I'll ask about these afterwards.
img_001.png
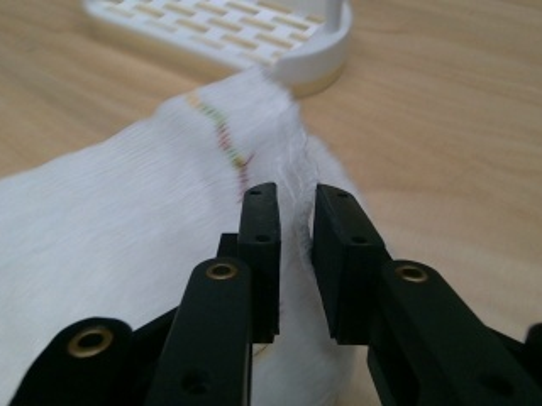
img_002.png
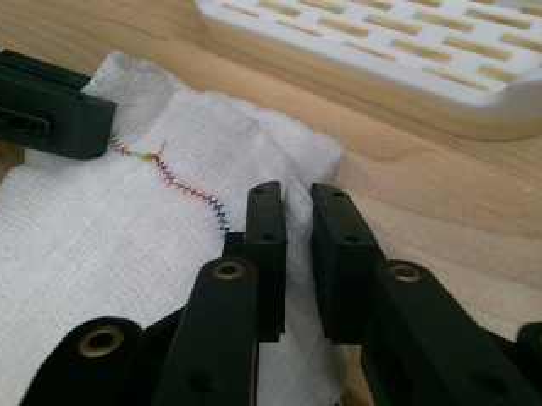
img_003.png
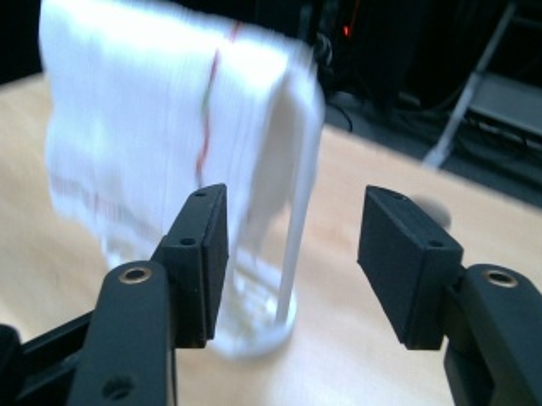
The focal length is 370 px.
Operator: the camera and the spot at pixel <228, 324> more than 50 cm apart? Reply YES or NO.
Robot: NO.
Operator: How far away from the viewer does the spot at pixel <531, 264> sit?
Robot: 33.7 cm.
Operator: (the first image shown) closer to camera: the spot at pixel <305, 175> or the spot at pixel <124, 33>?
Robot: The spot at pixel <305, 175>.
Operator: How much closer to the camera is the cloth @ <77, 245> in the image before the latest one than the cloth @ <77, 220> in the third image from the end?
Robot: 2.0 cm.
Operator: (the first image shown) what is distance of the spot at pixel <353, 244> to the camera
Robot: 7.4 cm.
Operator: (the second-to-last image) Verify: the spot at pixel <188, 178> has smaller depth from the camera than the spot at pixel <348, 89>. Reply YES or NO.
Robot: YES.
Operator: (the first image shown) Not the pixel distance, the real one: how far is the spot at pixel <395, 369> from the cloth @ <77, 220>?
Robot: 11.1 cm.
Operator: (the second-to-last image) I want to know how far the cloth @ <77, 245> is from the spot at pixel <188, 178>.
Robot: 3.8 cm.
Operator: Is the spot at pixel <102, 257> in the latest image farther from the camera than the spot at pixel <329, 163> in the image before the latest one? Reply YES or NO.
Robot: YES.
